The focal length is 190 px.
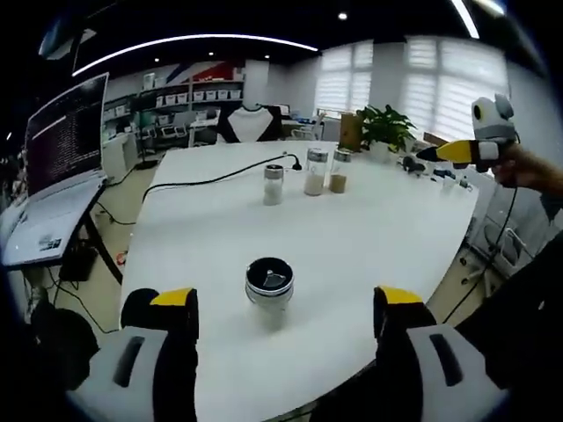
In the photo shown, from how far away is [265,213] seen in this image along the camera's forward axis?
1.355ft

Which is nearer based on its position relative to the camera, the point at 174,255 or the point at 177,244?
the point at 174,255

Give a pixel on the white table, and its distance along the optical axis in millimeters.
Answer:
(369, 246), 337 millimeters

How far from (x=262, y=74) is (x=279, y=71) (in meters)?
0.594

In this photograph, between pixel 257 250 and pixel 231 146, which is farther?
pixel 231 146

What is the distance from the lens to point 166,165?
2.201ft

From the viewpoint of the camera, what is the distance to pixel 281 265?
171 mm

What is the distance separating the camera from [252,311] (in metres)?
0.207

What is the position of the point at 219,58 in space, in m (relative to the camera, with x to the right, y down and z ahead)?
(-1.869, -4.127, 3.553)

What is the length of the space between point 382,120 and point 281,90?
502.2 centimetres

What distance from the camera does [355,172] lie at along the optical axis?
751 millimetres

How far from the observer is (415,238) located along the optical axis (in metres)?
0.365

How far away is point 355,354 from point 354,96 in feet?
12.557

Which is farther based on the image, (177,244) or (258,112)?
(258,112)

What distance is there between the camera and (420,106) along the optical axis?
1.840 metres

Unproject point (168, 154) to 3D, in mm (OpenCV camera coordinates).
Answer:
(-663, -304, 842)

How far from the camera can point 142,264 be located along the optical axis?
0.233 m

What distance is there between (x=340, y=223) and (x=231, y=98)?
509.2cm
